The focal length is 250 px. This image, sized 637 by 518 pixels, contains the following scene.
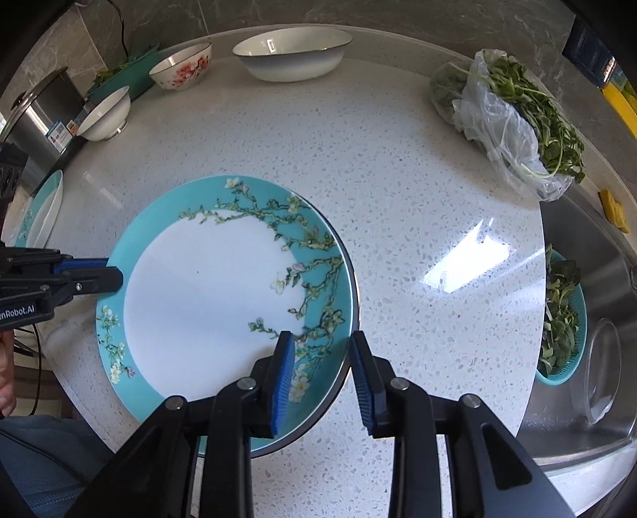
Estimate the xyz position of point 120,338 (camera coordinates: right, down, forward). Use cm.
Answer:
(-15.1, 4.7, 13.7)

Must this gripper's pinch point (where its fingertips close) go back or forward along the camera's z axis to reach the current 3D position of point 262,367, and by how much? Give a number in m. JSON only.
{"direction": "back", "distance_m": 0.039}

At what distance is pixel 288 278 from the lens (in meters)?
0.149

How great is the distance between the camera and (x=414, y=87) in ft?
0.782

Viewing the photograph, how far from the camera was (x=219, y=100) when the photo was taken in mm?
241

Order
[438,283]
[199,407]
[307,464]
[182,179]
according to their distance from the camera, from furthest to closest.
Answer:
[182,179] > [438,283] > [307,464] > [199,407]

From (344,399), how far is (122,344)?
0.165m

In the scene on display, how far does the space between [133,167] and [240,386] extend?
0.946ft

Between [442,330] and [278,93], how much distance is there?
0.303m

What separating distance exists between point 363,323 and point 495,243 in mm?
123

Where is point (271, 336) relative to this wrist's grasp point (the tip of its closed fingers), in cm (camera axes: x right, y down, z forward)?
(-2.9, -0.1, 0.9)

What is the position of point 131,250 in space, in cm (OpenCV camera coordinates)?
(-15.3, -2.1, 15.6)

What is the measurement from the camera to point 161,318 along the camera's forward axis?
0.144m

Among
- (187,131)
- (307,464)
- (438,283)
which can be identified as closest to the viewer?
(307,464)

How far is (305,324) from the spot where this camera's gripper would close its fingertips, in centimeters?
1.5

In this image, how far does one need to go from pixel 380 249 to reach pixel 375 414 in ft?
0.361

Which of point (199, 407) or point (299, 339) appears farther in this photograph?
point (299, 339)

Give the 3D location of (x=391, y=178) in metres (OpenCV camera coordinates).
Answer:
(0.057, -0.077, 0.178)

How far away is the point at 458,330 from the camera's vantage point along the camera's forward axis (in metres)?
0.135

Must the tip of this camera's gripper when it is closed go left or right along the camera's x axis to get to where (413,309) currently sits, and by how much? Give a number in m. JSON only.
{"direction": "right", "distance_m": 0.056}

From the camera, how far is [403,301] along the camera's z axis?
0.144 metres

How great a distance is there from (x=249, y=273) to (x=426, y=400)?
124 millimetres

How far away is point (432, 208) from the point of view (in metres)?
0.166

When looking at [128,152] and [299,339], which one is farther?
[128,152]

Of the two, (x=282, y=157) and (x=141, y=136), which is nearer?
(x=282, y=157)

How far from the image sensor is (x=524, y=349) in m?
0.125

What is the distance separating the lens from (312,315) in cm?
13.8
